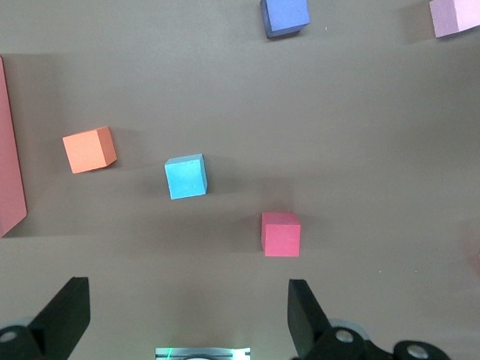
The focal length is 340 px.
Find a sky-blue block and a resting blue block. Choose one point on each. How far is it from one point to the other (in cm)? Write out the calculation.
Sky-blue block: pixel (185, 172), depth ≈ 54.6 cm
Resting blue block: pixel (283, 4), depth ≈ 49.9 cm
Gap in the image plane ≈ 29.2 cm
Depth gap = 54.6 - 49.9 = 4.7 cm
Straight-line distance = √(gap in the image plane² + depth gap²) = √(29.2² + 4.7²) = 29.6 cm
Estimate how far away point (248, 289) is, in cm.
65.6
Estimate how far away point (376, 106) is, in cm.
58.2
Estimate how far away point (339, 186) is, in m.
0.612
